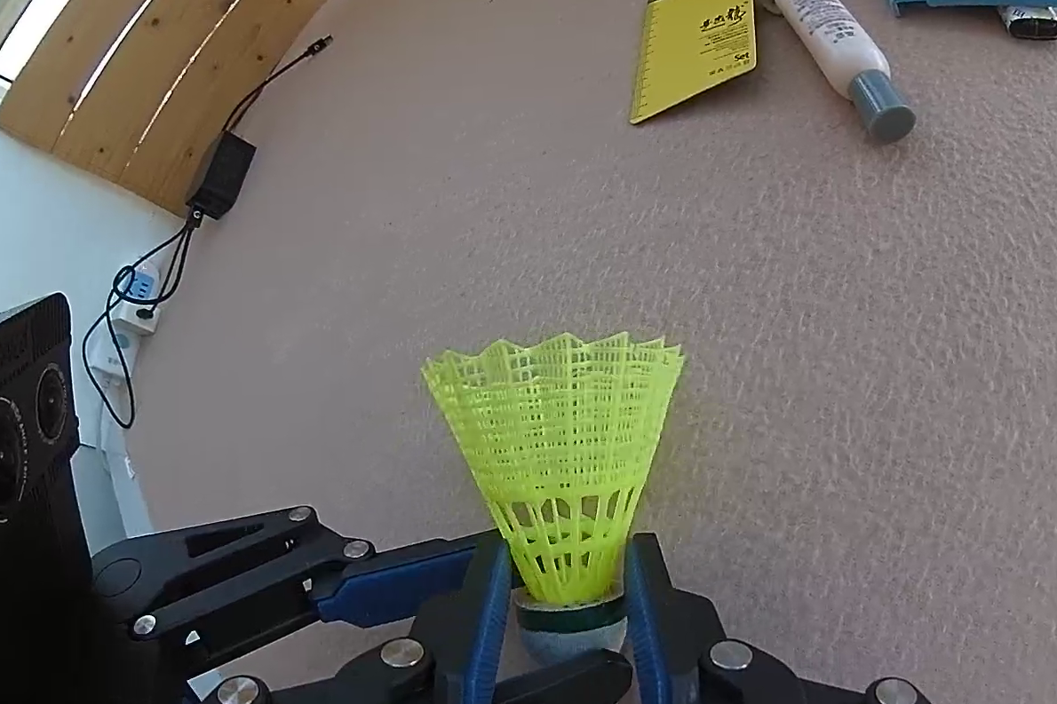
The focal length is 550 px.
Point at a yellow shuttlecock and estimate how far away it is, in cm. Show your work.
Pixel: (554, 427)
Edge pixels: (483, 494), (667, 404)
Apparent size = sqrt((667 - 483)**2 + (494 - 404)**2) = 205 px
True size ~ 4.6 cm
Depth = focal length * true size / apparent size = 550 * 4.6 / 205 = 12.3 cm
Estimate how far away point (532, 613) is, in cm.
11.6
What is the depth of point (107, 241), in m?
0.402
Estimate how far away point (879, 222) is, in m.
0.122
